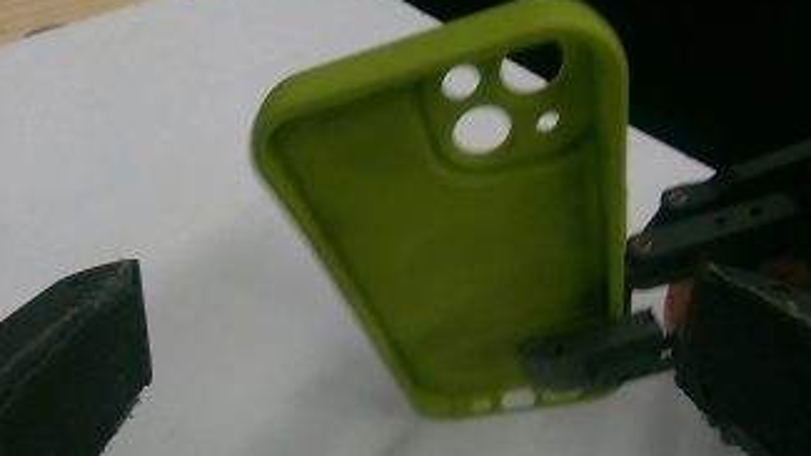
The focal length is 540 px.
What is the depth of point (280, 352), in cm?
22.9
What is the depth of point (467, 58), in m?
0.101
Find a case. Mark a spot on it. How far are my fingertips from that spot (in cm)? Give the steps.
Where the fingertips would meet: at (410, 280), depth ≈ 11.4 cm
Case: at (460, 232), depth ≈ 13.5 cm
Forward = object depth - fingertip depth = 13.5 - 11.4 = 2.1 cm
Right of the fingertips ≈ 1.4 cm
Down from the fingertips ≈ -1.0 cm
Distance = √(forward² + right² + down²) = √(2.1² + 1.4² + (-1.0)²) = 2.7 cm
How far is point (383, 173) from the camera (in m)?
0.121
